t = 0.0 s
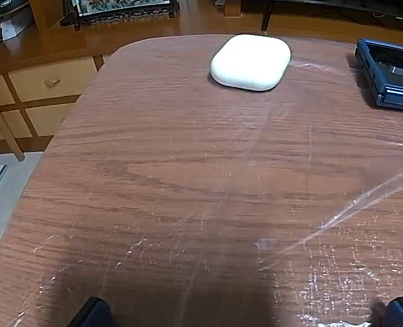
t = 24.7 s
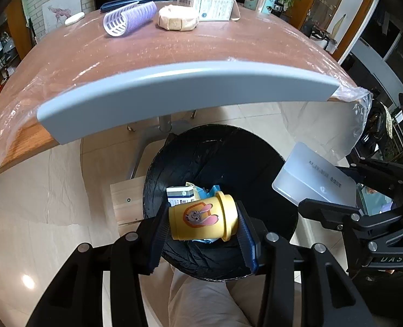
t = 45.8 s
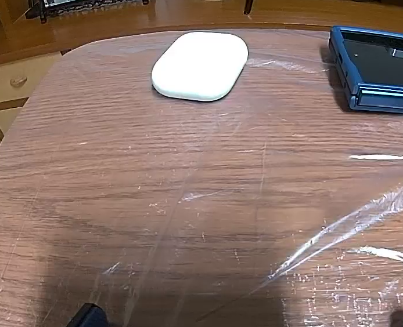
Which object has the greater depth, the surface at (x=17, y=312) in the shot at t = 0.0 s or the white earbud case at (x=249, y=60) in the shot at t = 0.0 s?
the white earbud case at (x=249, y=60) in the shot at t = 0.0 s
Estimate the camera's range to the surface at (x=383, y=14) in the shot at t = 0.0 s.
approximately 92.3 centimetres
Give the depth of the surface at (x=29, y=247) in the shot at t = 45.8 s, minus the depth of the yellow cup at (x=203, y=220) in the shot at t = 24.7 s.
3.9 centimetres
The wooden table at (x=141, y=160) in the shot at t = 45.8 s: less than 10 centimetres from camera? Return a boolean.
false
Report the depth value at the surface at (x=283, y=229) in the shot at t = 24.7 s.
approximately 22.6 centimetres
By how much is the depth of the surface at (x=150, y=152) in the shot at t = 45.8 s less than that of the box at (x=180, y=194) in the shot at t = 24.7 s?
12.7 centimetres
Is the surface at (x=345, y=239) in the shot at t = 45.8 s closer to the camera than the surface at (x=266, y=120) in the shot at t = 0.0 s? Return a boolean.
true
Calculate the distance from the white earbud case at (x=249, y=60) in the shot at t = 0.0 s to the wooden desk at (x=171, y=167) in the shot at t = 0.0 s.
approximately 8.6 centimetres
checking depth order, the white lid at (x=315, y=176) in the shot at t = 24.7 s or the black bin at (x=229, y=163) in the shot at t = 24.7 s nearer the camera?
the white lid
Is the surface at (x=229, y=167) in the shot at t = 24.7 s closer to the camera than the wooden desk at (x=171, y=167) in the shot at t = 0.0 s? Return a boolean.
false
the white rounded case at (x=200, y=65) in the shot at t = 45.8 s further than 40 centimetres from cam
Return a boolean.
false
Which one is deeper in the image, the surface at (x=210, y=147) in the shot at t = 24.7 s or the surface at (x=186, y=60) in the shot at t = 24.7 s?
the surface at (x=210, y=147) in the shot at t = 24.7 s
